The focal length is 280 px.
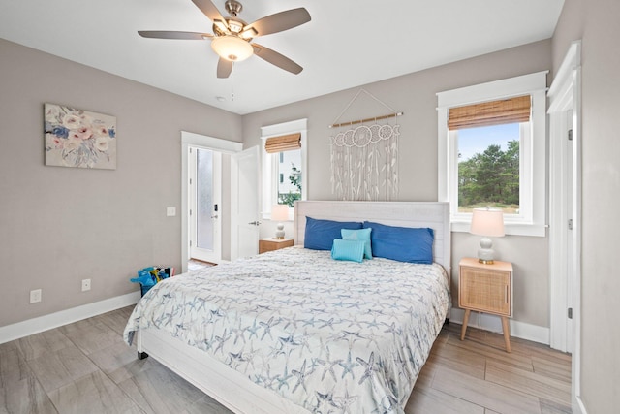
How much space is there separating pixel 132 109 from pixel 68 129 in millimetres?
732

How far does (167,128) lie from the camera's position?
3.78 meters

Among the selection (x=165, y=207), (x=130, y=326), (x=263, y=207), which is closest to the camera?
(x=130, y=326)

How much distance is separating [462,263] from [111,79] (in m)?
4.25

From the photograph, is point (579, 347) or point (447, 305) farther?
point (447, 305)

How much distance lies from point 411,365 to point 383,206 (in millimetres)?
1980

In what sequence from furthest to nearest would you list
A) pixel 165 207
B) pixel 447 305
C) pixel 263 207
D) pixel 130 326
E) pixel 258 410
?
pixel 263 207 → pixel 165 207 → pixel 447 305 → pixel 130 326 → pixel 258 410

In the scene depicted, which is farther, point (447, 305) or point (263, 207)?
point (263, 207)

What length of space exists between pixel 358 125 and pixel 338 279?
2.13 meters

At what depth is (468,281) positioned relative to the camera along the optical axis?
255cm

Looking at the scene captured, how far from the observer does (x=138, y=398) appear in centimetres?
183

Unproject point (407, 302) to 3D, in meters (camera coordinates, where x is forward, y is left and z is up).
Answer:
(1.80, -0.62, -0.61)

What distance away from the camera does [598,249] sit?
140 centimetres

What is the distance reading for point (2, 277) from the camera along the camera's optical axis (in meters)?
2.54

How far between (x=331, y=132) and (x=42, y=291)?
11.9ft

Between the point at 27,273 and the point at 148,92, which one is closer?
the point at 27,273

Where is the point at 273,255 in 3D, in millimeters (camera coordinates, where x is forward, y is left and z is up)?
(3133, 405, -540)

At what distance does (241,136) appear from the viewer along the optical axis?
485 cm

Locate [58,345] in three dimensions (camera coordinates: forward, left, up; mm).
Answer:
(2482, 2222, -1224)

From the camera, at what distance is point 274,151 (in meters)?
4.41

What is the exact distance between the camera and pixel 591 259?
4.87 ft

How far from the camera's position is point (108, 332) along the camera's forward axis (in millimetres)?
2746

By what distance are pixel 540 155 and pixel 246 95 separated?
3.44 m
